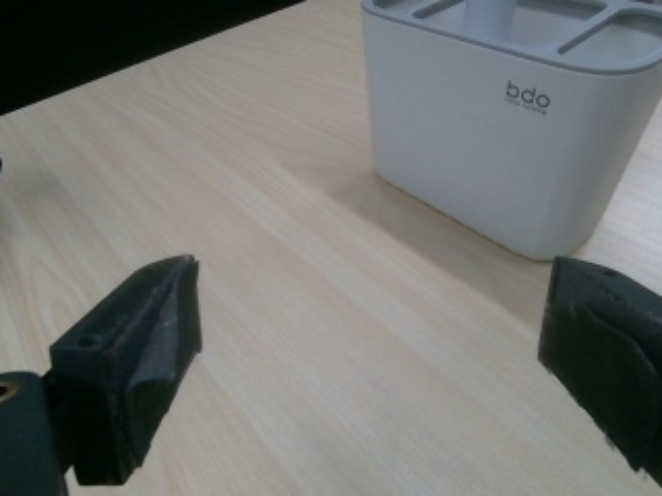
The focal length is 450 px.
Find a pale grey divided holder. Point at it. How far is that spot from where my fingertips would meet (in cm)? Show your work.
Where the fingertips would meet: at (363, 274), depth ≈ 11.2 cm
Pale grey divided holder: at (516, 85), depth ≈ 19.3 cm
Forward = object depth − fingertip depth = 19.3 − 11.2 = 8.1 cm
Right of the fingertips ≈ 7.2 cm
Down from the fingertips ≈ -7.6 cm
Distance = √(forward² + right² + down²) = √(8.1² + 7.2² + (-7.6)²) = 13.2 cm
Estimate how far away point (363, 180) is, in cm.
31.7
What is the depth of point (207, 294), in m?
0.258
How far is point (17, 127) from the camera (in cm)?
42.3
